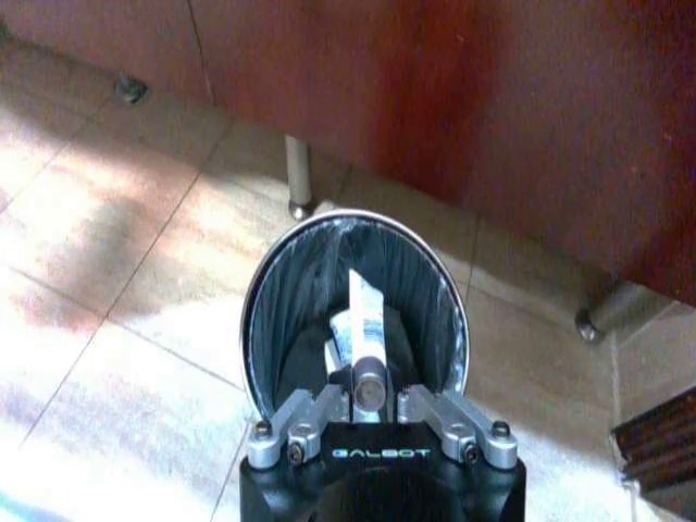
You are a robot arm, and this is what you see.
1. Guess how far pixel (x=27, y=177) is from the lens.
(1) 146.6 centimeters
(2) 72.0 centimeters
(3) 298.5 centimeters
(2) 72.0 centimeters
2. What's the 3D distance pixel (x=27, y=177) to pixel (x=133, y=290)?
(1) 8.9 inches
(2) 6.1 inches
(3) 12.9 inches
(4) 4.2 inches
(3) 12.9 inches
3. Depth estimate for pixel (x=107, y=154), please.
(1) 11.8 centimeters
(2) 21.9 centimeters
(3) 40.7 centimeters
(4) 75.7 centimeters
(4) 75.7 centimeters
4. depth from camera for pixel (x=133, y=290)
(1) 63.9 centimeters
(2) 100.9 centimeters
(1) 63.9 centimeters
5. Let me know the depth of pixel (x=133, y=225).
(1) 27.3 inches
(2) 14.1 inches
(1) 27.3 inches
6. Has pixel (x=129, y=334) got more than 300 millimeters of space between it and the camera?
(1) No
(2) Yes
(2) Yes
